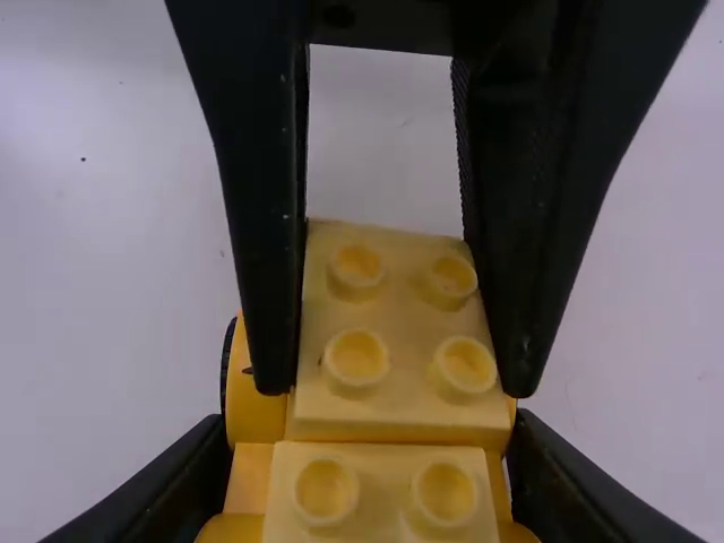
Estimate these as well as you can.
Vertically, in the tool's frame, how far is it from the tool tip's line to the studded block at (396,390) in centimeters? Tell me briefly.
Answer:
Looks like 3.0cm up.
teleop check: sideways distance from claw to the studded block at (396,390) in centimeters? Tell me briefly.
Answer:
Probably 0.4cm right.
